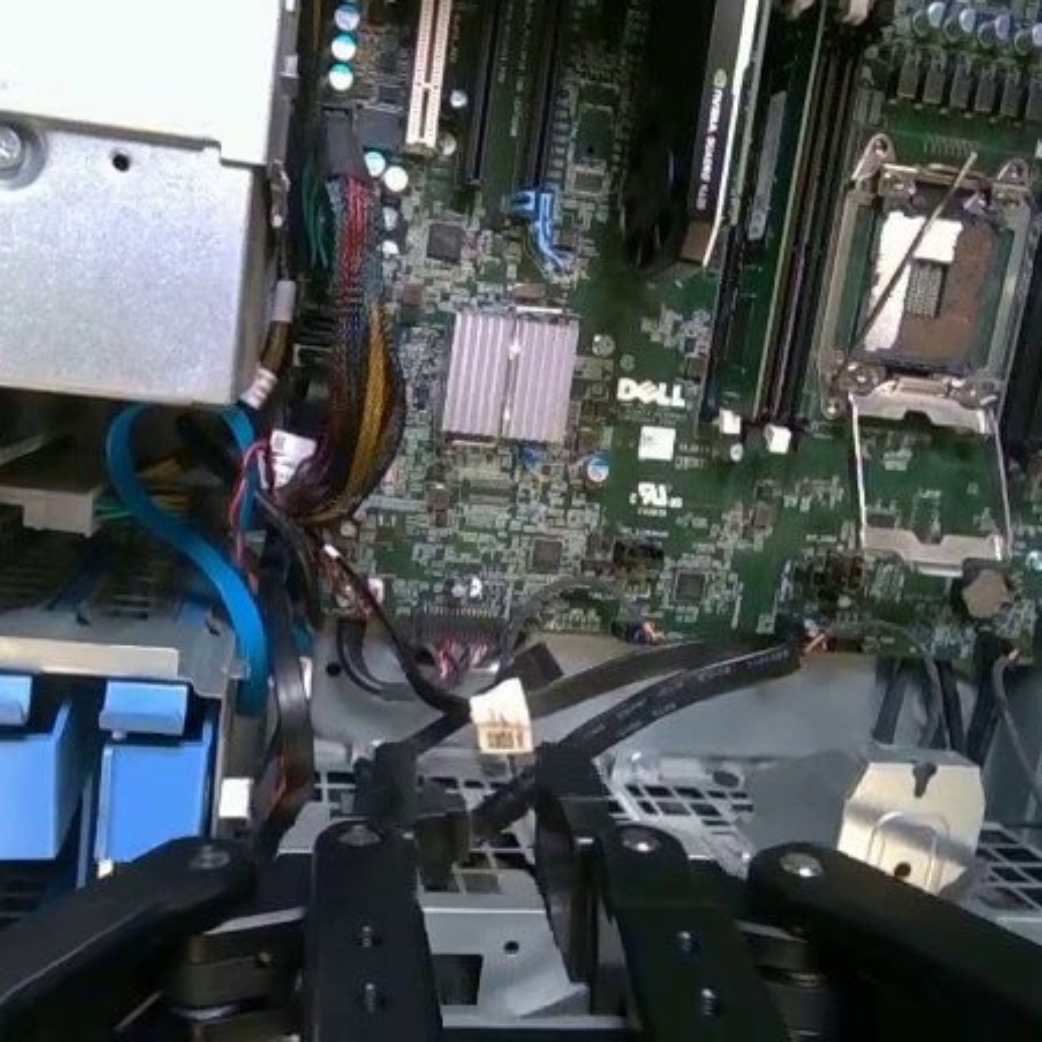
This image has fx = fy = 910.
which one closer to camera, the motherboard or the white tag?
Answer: The white tag
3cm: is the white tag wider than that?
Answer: No
